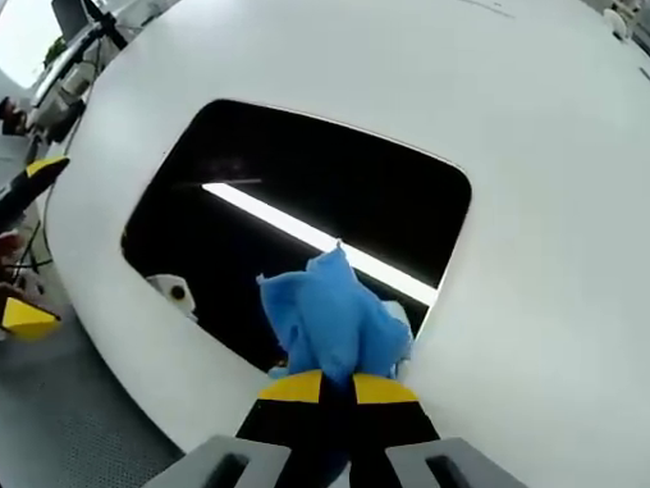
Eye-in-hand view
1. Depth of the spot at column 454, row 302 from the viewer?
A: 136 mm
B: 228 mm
A
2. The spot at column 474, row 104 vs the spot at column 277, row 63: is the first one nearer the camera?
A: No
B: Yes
B
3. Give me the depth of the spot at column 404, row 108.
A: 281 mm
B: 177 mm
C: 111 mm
B
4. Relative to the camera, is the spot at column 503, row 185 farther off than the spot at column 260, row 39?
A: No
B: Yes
A
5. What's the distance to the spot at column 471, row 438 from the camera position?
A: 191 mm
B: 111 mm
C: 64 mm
B
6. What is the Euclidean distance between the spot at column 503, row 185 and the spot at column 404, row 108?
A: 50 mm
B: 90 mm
B
